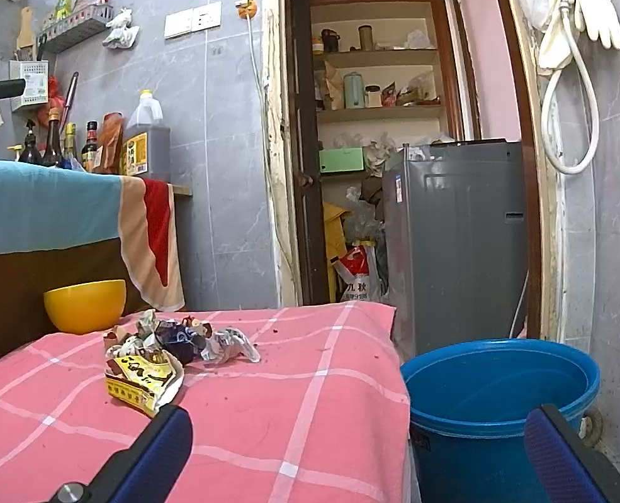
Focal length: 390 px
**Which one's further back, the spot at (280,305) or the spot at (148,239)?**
The spot at (280,305)

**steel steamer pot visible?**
No

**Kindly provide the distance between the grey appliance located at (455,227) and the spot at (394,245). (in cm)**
35 cm

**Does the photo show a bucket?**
Yes

